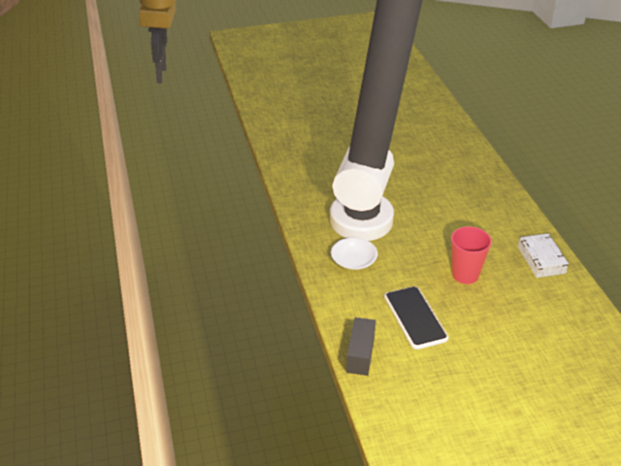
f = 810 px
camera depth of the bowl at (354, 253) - 1.6 meters.
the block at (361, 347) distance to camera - 1.4 meters.
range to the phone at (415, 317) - 1.5 meters.
